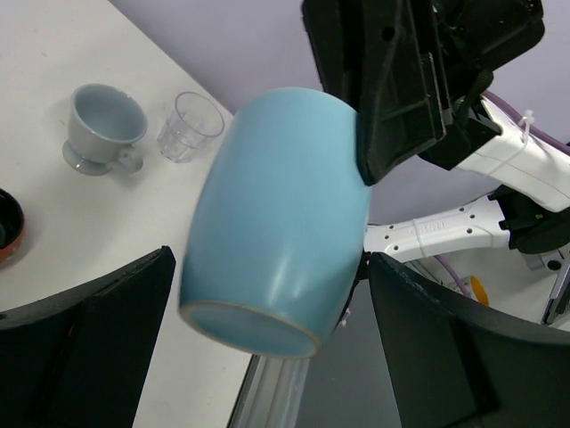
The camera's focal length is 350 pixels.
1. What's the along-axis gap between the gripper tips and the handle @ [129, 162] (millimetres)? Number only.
242
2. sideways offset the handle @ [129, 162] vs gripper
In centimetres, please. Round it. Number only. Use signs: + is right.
-19
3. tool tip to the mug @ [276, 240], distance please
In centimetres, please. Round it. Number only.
3
